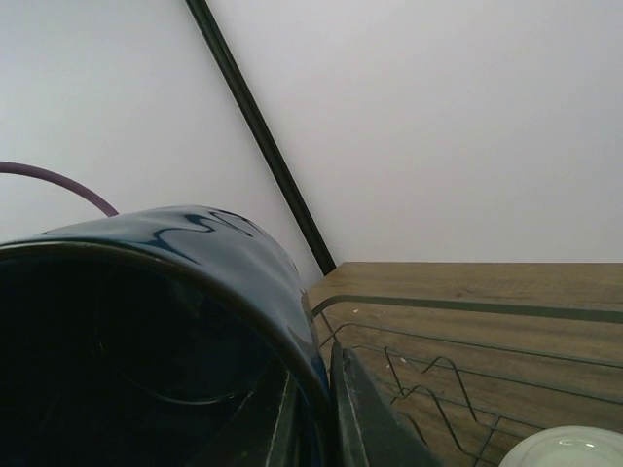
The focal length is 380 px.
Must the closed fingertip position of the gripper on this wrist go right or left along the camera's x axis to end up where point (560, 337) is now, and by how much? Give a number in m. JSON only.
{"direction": "right", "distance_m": 0.262}

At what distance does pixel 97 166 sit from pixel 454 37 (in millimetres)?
633

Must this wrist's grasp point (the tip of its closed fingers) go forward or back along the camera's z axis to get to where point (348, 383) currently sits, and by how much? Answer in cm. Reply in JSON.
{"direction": "back", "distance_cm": 2.4}

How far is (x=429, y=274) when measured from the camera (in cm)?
66.0

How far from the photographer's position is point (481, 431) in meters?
0.337

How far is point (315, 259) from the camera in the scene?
957 millimetres

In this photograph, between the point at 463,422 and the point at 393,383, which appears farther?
the point at 393,383

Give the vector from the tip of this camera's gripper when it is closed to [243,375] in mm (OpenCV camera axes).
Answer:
(-26, 18, 44)

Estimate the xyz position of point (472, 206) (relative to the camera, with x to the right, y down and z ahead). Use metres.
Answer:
(0.248, -0.041, 0.576)

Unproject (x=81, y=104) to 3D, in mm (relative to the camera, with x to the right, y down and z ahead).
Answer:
(-418, -236, 688)

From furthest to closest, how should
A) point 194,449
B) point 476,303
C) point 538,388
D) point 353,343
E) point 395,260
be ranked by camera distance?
point 395,260, point 353,343, point 476,303, point 538,388, point 194,449

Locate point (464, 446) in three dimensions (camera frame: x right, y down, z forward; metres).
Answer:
(0.137, 0.188, 0.332)

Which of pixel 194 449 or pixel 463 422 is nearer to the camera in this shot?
pixel 194 449

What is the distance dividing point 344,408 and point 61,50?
834 mm

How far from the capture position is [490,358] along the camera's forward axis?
0.415 m

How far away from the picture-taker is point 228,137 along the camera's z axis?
847 millimetres

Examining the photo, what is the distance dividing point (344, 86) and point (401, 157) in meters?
0.155

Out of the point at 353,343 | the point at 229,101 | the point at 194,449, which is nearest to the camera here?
the point at 194,449

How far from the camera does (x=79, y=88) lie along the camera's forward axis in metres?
0.686

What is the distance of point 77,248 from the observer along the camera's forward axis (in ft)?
0.213

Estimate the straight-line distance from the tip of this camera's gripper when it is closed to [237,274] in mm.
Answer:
36

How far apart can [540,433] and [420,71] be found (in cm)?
45.6

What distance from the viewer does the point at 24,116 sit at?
2.100 feet

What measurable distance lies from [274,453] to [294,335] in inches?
0.99

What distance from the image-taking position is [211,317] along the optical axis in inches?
5.49

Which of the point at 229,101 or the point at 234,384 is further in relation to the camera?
the point at 229,101

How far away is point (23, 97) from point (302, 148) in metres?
0.504
